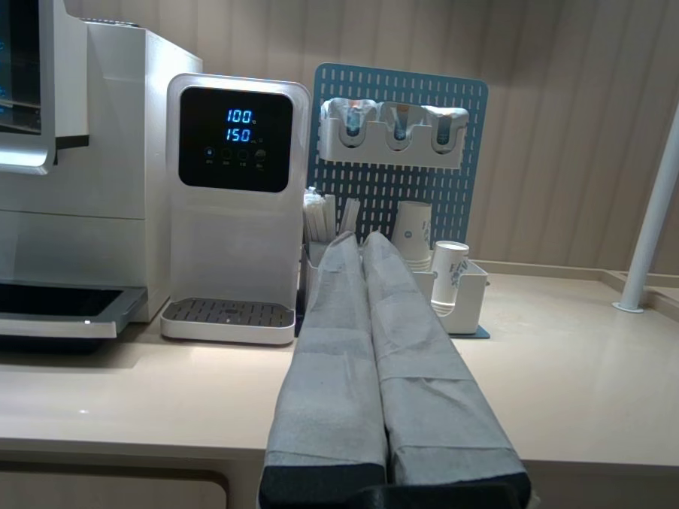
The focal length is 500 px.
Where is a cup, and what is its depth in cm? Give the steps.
Pixel: (413, 219)
Edges: (392, 233), (429, 234)
Size in pixels = sqrt((429 - 392)^2 + (234 - 233)^2) = 37 px
Real size ≈ 6.0 cm
Depth = focal length * real size / size in pixels = 500 * 6.0 / 37 = 81.1 cm
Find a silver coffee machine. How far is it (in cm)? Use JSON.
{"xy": [28, 89], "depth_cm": 51.5}
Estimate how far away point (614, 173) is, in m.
1.126
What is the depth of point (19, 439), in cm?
46.0
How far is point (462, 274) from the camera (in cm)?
76.4
